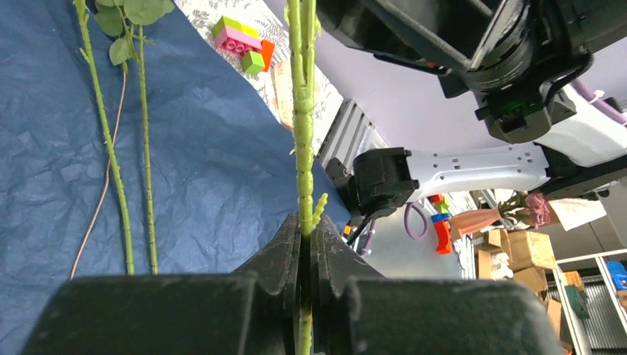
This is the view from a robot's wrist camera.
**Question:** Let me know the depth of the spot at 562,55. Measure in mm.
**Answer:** 217 mm

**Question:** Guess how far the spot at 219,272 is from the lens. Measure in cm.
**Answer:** 34.8 cm

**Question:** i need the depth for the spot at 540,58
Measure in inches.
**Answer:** 8.8 in

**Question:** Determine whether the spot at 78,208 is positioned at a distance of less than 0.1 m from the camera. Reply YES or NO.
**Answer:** NO

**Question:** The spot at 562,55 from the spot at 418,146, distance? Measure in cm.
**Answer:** 56.0 cm

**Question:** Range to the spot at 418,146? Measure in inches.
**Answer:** 30.3 in

